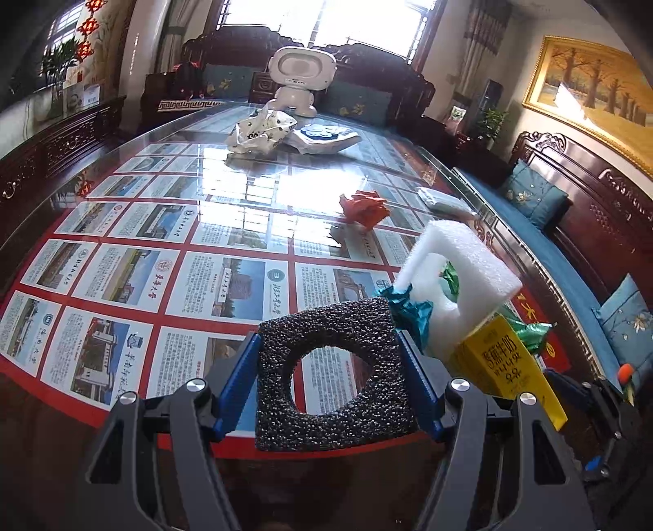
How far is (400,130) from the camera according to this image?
68.54 inches

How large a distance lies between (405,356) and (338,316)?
3.7cm

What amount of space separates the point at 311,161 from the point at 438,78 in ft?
6.938

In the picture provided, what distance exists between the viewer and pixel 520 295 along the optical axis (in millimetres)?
315

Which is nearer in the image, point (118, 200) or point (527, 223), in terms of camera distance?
point (118, 200)

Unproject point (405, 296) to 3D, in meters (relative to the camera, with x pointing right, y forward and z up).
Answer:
(0.057, 0.177, -0.018)

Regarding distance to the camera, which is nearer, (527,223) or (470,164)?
(527,223)

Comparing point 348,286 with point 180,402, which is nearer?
point 180,402

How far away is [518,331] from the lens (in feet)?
0.683

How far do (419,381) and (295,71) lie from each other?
3.361ft

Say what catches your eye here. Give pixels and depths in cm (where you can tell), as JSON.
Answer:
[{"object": "glass table", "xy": [245, 195]}, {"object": "red crumpled wrapper", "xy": [365, 206], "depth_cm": 28.5}, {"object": "yellow milk carton", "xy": [505, 359], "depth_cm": 14.9}, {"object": "white bag", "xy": [260, 133], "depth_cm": 38.7}, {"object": "white foam block", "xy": [461, 277], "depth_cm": 15.6}, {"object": "crumpled teal wrapper", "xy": [410, 311], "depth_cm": 16.9}]

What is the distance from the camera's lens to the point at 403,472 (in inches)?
4.65

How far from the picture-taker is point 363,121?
1.685m

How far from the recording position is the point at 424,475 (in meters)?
0.117

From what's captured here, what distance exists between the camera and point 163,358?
0.132 meters

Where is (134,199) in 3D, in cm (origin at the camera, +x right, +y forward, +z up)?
(-24.1, 23.4, 9.0)

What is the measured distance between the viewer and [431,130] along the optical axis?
1.376m

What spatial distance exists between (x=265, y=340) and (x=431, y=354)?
14.9 cm
